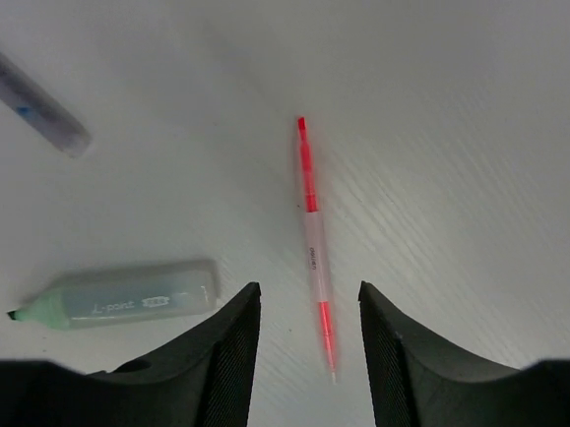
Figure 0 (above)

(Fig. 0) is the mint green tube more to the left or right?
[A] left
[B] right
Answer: A
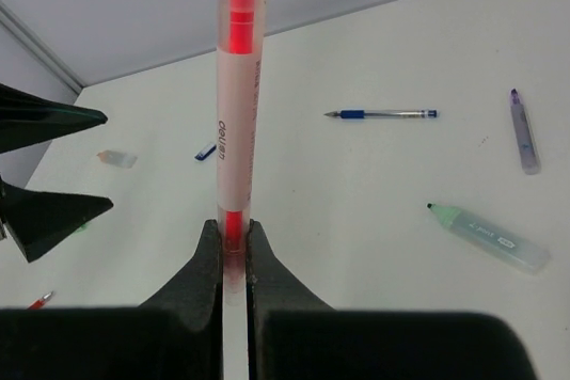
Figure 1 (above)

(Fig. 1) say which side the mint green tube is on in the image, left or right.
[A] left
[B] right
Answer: B
